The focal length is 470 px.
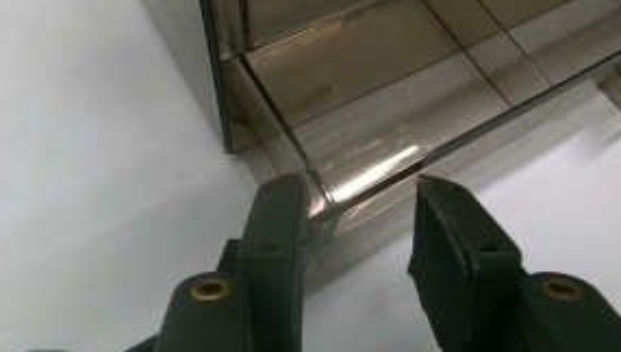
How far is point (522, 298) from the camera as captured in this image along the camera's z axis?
66 mm

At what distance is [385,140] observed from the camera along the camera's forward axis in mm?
127

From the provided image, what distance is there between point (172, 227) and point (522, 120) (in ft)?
0.346

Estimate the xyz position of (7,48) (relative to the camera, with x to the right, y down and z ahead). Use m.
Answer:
(-0.089, -0.038, 0.140)

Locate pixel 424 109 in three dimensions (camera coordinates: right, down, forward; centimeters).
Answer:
(3.2, -1.9, 13.4)

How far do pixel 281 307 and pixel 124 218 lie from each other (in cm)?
7.1

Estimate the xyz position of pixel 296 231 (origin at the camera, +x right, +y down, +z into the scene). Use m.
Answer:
(-0.002, 0.009, 0.077)

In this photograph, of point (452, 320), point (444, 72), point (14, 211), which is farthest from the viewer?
point (444, 72)

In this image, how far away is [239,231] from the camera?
0.126 m

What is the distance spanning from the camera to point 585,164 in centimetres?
14.5

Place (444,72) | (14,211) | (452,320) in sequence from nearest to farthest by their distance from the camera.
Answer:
1. (452,320)
2. (14,211)
3. (444,72)

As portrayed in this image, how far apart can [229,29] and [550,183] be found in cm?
10.6

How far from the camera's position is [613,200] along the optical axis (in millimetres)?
141

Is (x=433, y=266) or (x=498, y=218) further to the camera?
(x=498, y=218)

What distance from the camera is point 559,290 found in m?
0.067

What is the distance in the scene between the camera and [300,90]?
5.05 inches

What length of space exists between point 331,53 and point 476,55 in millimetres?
47

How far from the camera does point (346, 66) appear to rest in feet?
0.444

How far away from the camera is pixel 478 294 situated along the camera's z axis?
0.226ft

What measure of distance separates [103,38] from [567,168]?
0.148 metres

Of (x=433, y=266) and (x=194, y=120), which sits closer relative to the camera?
(x=433, y=266)

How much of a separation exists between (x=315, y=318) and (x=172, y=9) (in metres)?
0.081

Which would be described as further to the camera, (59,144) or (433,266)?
(59,144)
